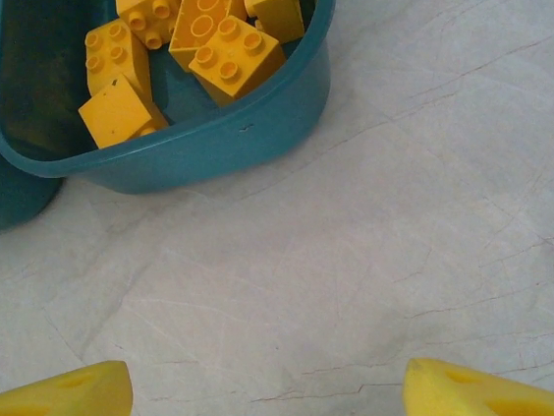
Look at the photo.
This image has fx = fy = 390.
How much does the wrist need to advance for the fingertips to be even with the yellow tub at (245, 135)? 8.9cm
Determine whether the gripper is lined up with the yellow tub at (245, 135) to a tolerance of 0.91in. no
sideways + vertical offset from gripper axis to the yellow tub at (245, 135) left: 0.8cm and up: 4.0cm
